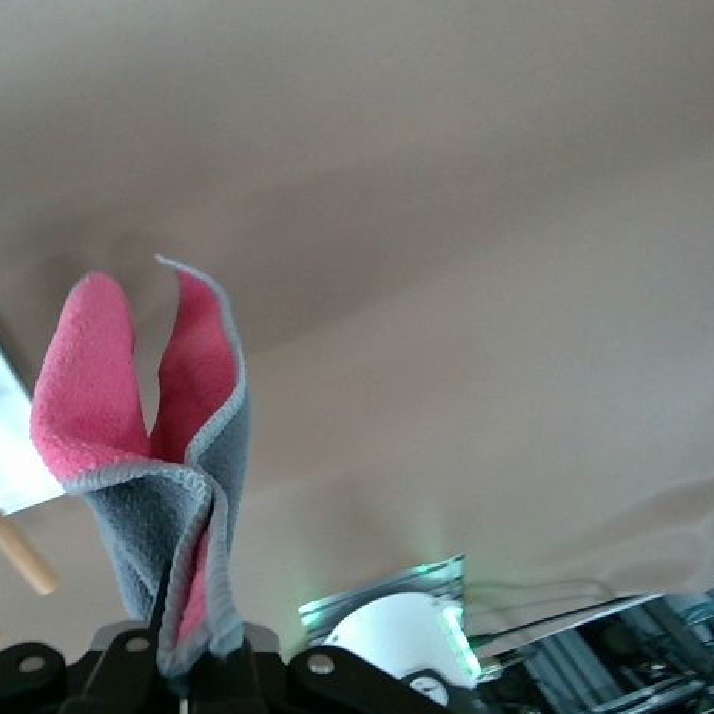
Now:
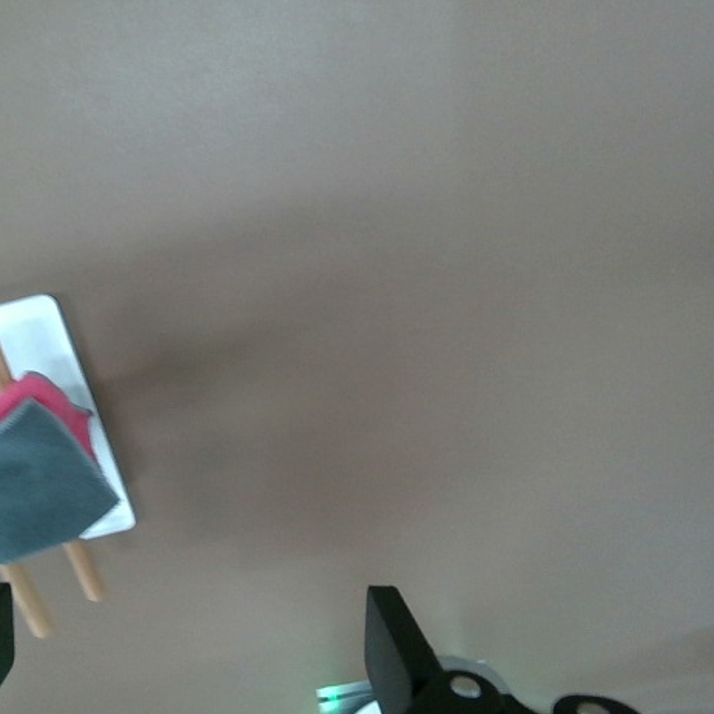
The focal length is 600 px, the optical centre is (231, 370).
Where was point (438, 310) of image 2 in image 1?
[427, 192]
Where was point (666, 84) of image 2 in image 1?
out of view
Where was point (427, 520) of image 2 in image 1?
[410, 431]
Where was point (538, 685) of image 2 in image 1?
[511, 565]
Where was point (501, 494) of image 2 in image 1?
[488, 393]
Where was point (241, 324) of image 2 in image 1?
[184, 232]
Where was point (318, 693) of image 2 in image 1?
[300, 609]
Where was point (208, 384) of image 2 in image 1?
[149, 313]
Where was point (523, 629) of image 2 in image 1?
[501, 520]
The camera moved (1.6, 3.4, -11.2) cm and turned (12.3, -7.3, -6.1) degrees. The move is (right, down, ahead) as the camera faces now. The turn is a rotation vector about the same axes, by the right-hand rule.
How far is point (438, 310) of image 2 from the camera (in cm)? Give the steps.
In image 1: (427, 192)
Lens distortion: small
Corrected for the turn = (427, 192) rotated by (-12.3, 7.3, 6.1) degrees = (518, 346)
Disparity in x = 518 - 438 = 80 px
Pixels from centre = 518 - 231 = 287 px
Depth = (focal length * move right - pixels from centre * move ahead) / disparity = (600 * 1.6 - 287 * (-11.2)) / 80 = (960 - (-3214.4)) / 80 = 4174.4 / 80 = 52.2 cm
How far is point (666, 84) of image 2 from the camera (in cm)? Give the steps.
In image 1: out of view, so can't triangulate
Depth by eye ~ 46.8 cm
